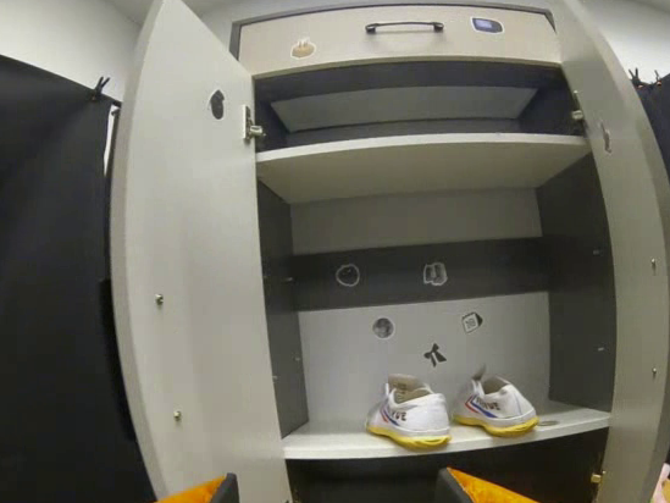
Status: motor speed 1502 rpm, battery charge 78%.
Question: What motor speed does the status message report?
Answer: The reported motor speed is 1502 rpm.

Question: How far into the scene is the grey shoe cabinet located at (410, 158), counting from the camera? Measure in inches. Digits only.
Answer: 22.0

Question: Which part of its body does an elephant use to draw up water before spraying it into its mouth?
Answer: Its trunk

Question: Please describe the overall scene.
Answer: A pale cabinet with dark interior panels stands with both of its doors open, and a pair of white shoes with yellow soles rests on a lower shelf. Several small stickers decorate the cabinet, and a drawer with a dark handle is at the top. Black curtains hang on either side, and orange and black parts are visible at the bottom edge.

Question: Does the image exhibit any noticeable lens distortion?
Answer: Yes, the straight edges of the furniture appear curved, as is typical of a wide-angle lens.

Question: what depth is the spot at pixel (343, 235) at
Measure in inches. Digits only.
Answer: 30.0

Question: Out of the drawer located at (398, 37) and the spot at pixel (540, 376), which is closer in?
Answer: drawer located at (398, 37)

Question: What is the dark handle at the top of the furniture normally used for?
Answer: It is normally used for pulling the drawer open and pushing it closed.

